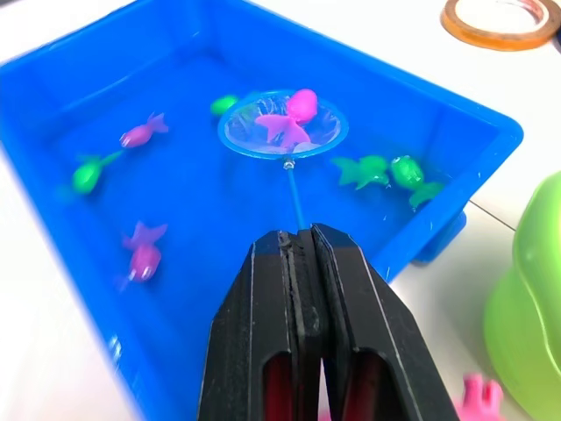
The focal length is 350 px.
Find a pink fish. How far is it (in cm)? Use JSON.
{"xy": [137, 136], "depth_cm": 26.9}
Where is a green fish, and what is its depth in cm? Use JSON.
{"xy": [366, 171], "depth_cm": 22.2}
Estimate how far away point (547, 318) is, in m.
0.110
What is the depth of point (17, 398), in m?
0.189
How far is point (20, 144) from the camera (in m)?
0.198
